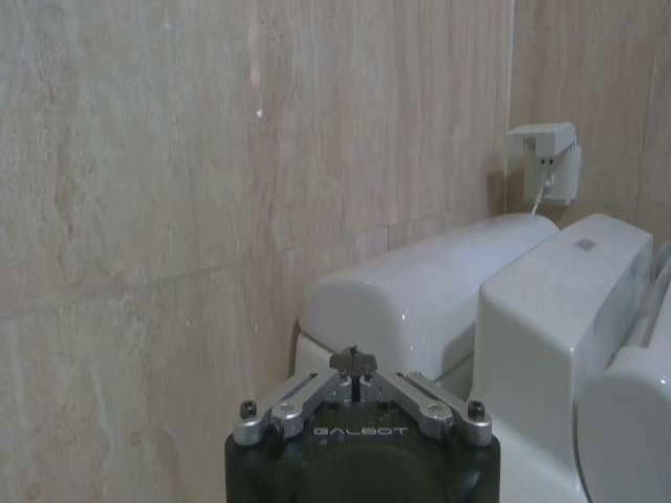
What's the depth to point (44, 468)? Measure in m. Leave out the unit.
0.257

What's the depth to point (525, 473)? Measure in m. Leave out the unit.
0.219

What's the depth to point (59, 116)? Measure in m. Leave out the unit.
0.247

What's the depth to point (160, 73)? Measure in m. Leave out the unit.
0.291

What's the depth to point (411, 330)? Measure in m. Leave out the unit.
0.280

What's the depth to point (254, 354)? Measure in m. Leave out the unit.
0.376

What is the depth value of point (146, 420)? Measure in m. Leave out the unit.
0.303

